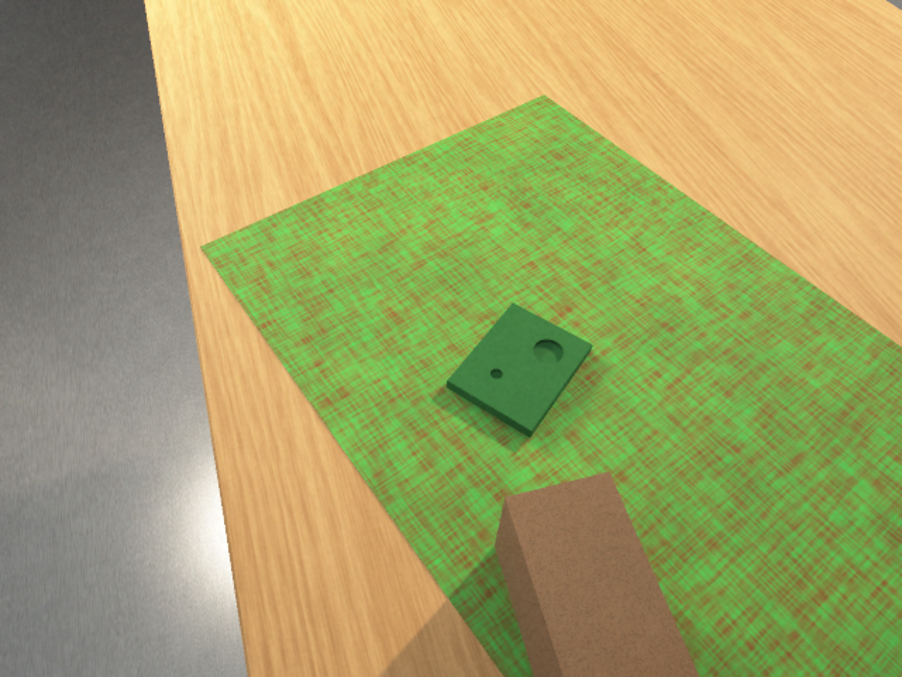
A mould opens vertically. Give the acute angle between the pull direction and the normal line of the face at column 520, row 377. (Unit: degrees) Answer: 0
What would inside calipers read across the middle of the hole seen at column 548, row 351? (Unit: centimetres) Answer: 2.1
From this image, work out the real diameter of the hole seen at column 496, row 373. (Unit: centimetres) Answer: 0.8
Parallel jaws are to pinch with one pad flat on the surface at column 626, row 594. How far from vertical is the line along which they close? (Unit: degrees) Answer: 0
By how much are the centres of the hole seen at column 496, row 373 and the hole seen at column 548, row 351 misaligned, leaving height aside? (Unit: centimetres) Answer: 4.1
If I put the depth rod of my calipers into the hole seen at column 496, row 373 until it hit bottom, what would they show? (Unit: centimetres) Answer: 0.4
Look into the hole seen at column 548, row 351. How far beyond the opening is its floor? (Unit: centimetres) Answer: 0.4
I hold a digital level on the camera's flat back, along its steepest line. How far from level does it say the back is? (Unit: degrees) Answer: 37
